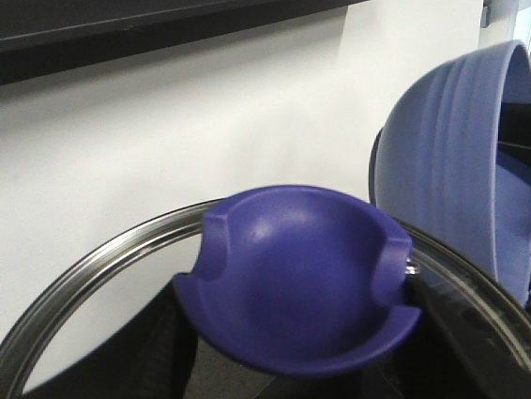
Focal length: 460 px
(1) need width of the lid knob
Solution: I'd estimate 2.2 inches.
(2) Tell me how far into the scene the tilted bowl sits, measured from the camera.
Solution: 8.5 inches, roughly.
(3) What's the camera depth reading for the lid knob?
Solution: I'd say 4.6 inches.
